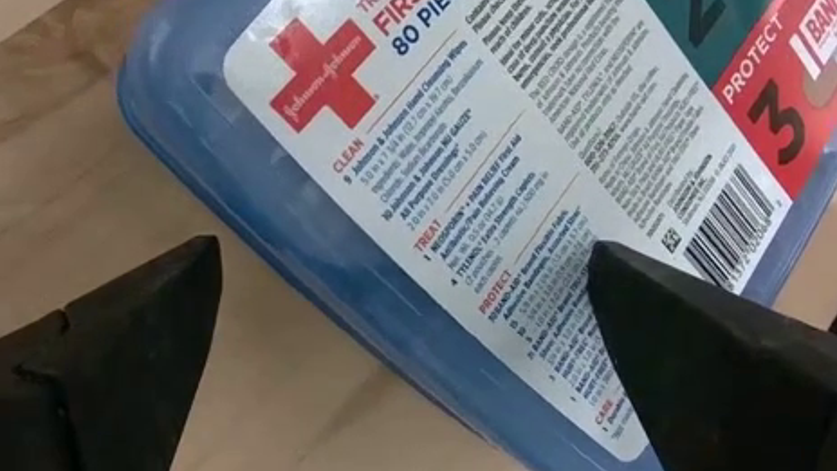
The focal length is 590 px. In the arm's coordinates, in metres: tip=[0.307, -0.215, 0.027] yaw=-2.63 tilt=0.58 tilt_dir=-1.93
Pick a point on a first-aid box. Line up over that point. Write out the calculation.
First-aid box: pixel (515, 49)
Where the gripper would land: (415, 271)
Gap right in the image ≈ 0.010 m
Gap up in the image ≈ 0.039 m
Image right, in the arm's axes = (cos(yaw), sin(yaw)) = (cos(-2.63), sin(-2.63)) = (-0.872, -0.490)
Image up, in the arm's axes = (-sin(yaw), cos(yaw)) = (0.490, -0.872)
Move = gap right × image right + gap up × image up = 0.010 × (-0.872, -0.490) + 0.039 × (0.490, -0.872) = (0.010, -0.039) m
Target = tip + move = (0.307, -0.215) + (0.010, -0.039) = (0.317, -0.254) m
Distance to move = √(0.010² + (-0.039)²) = 0.040 m
Lined up before the move (within 0.02 m)? 0.040 ≥ 0.02, so no
